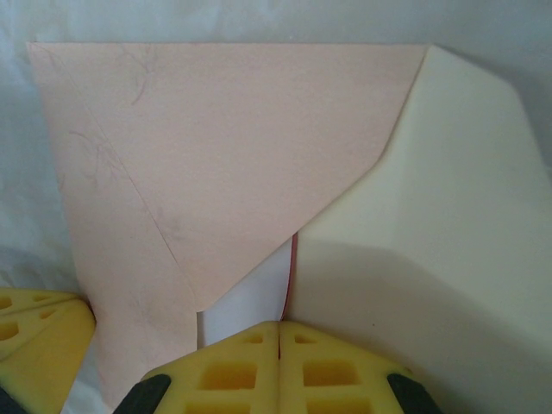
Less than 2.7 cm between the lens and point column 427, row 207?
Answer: No.
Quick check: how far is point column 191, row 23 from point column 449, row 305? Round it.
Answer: Approximately 8 cm.
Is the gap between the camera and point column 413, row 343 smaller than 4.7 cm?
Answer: No.
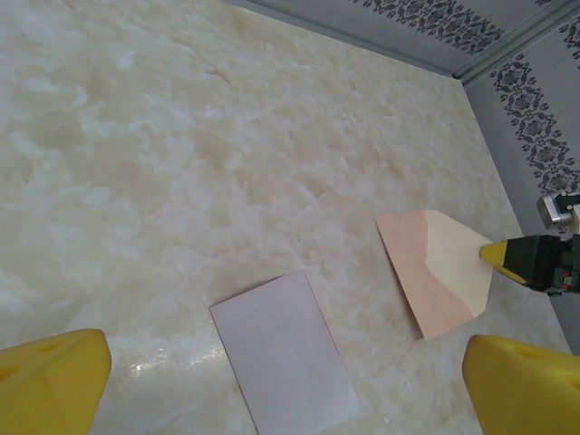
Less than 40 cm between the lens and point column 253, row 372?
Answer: Yes.
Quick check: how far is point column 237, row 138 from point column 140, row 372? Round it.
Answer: Approximately 24 cm.
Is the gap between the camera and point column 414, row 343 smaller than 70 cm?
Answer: Yes.
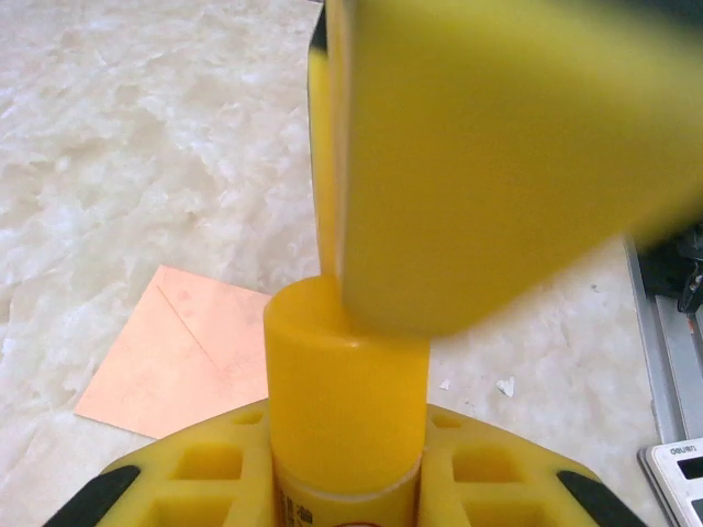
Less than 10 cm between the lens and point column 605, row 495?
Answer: Yes.
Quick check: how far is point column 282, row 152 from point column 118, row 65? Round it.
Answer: Approximately 22 cm.
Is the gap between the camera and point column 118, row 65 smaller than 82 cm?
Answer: Yes.
